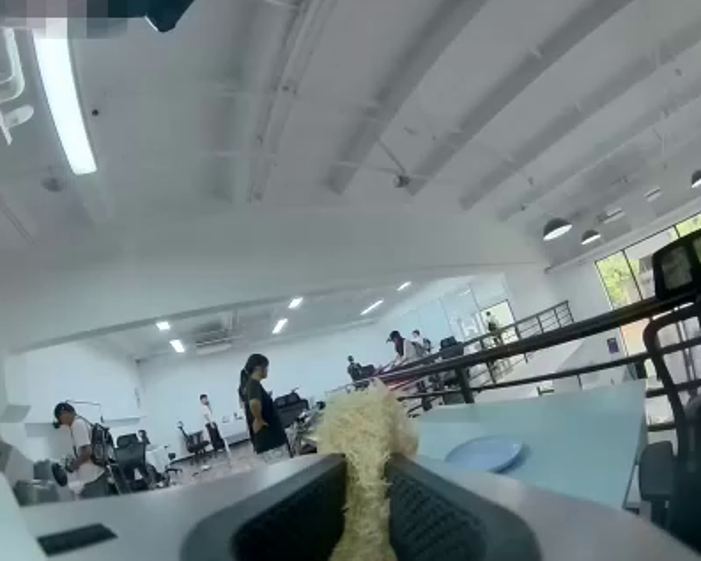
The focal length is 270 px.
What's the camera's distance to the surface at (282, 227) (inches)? 128.5 inches
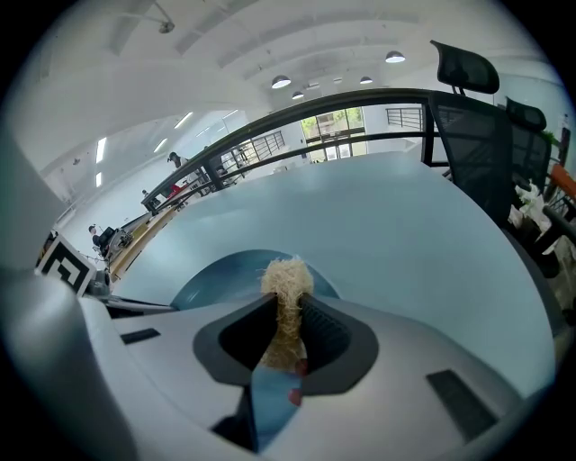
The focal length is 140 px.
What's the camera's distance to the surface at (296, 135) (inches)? 223.6 inches
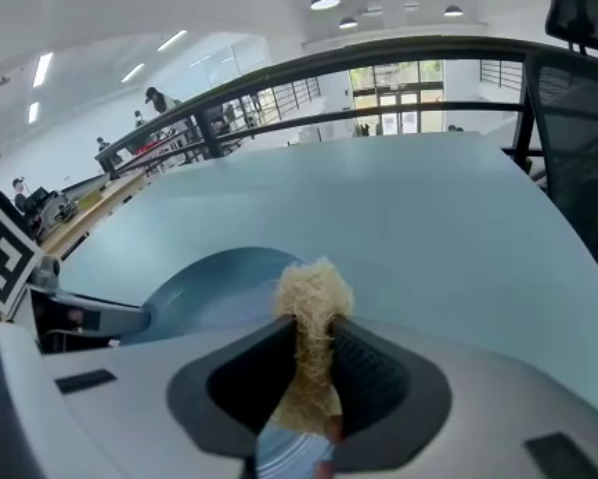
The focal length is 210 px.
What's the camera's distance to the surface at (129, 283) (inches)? 12.7 inches
